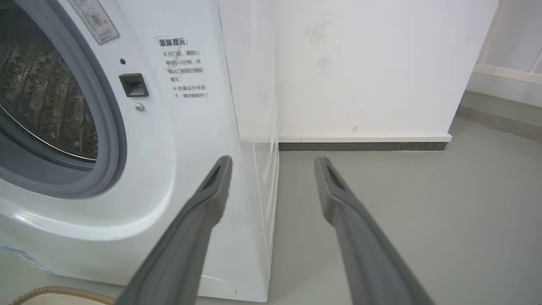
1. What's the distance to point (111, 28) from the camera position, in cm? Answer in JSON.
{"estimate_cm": 17.3}
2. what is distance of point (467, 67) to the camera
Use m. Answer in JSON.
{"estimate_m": 0.663}
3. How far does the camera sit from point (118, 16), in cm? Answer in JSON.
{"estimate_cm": 16.7}
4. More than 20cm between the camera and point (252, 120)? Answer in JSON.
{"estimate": true}
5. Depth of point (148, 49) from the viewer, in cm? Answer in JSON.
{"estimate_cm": 16.2}
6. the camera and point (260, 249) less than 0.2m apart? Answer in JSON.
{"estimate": false}
